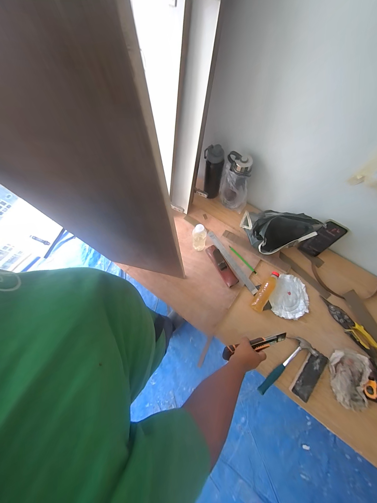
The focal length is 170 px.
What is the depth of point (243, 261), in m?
0.769
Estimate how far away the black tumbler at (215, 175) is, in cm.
77.0
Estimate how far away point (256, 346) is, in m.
0.585
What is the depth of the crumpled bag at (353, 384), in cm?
60.0
